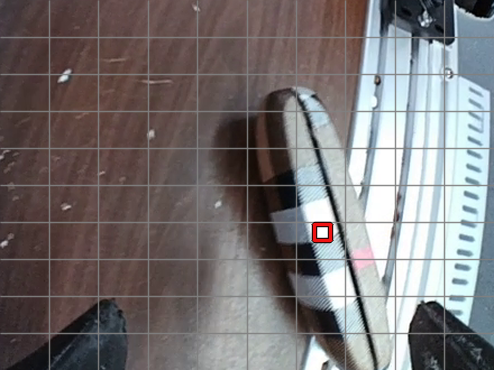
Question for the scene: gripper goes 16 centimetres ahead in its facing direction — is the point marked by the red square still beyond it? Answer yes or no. no
